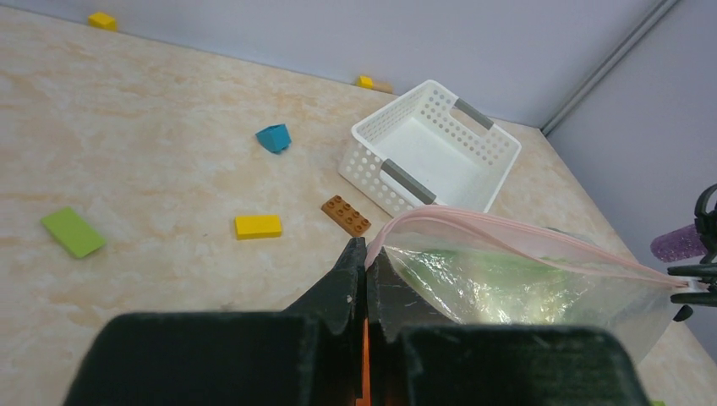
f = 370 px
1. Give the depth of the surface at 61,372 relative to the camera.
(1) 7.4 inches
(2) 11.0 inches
2
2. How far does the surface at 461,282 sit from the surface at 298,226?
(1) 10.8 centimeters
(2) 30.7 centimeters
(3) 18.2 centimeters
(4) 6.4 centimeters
2
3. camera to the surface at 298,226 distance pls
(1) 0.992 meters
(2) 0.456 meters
2
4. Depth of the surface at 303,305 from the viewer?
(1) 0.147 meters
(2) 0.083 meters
2
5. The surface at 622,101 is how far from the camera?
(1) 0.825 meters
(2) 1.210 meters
1
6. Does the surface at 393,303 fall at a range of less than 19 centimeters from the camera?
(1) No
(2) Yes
2
